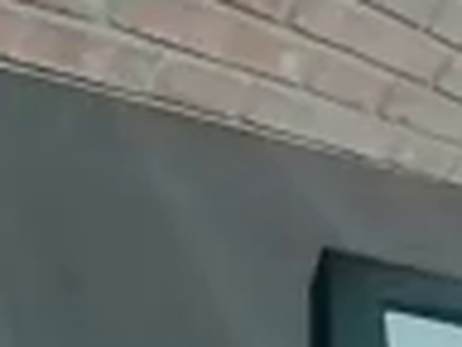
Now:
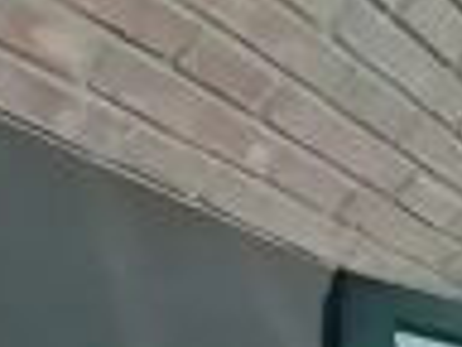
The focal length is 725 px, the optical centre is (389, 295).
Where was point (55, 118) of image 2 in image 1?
[82, 61]
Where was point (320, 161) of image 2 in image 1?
[353, 58]
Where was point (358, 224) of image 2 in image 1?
[401, 117]
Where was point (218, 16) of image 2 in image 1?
out of view
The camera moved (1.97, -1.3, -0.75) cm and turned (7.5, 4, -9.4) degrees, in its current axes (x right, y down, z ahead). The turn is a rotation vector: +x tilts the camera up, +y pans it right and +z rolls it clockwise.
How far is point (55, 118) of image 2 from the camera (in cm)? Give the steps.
Match in image 1: (82, 61)
Lens distortion: too large to triangulate
Depth ≈ 66.9 cm
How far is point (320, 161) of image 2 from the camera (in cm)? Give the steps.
Match in image 1: (353, 58)
Lens distortion: too large to triangulate
Depth ≈ 86.8 cm
